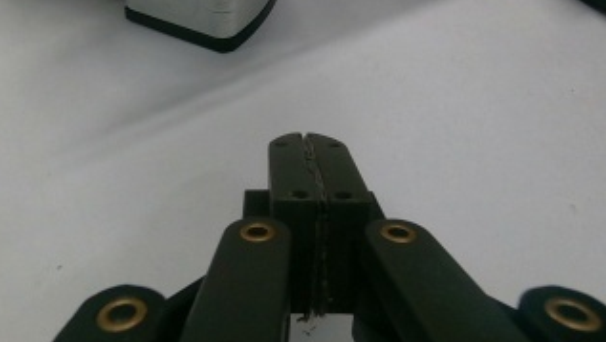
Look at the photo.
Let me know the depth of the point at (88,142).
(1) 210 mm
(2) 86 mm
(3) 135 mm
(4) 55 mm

3

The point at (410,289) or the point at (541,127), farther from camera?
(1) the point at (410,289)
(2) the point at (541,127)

2

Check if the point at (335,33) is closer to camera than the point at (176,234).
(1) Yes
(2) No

2

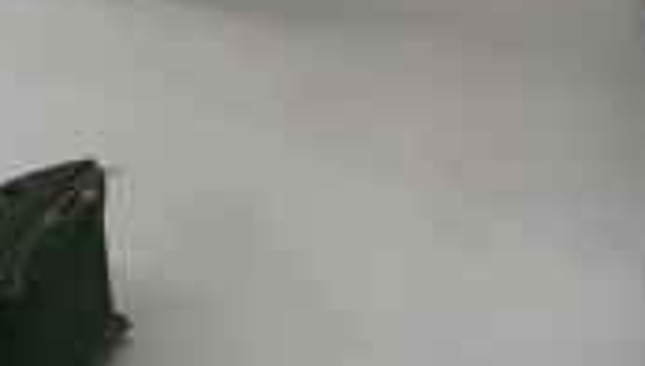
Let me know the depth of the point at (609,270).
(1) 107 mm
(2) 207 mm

1

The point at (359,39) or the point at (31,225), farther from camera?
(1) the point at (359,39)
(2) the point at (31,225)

1

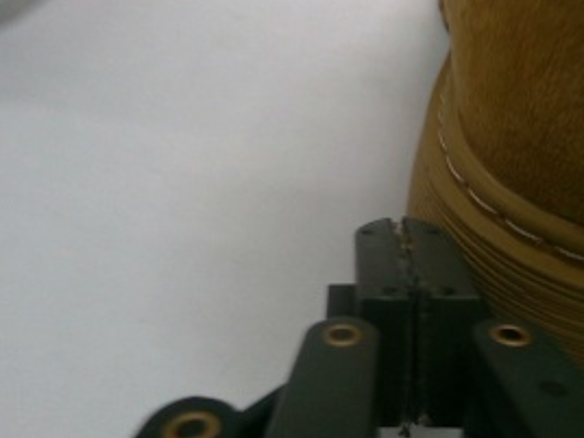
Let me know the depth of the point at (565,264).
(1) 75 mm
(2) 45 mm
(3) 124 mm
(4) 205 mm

1

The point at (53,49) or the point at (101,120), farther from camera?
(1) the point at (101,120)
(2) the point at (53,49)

2

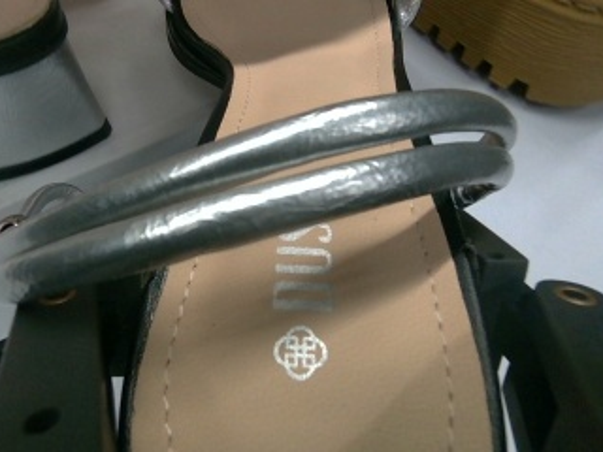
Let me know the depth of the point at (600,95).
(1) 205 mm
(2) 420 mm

1

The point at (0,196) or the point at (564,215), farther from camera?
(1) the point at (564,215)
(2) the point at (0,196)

1

